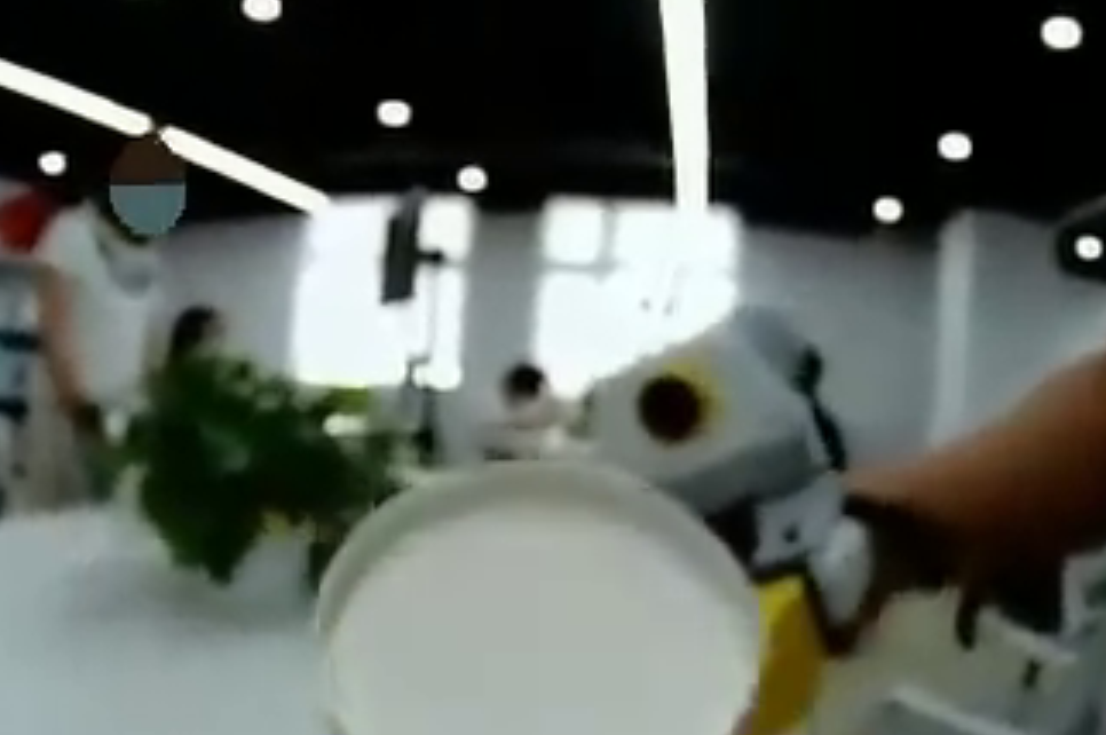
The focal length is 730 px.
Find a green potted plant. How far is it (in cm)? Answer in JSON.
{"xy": [242, 458], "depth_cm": 74.0}
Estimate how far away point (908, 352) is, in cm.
478.7
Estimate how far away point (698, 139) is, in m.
4.023
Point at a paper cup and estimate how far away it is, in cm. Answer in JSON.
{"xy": [540, 637], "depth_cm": 9.0}
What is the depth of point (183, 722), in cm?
55.0
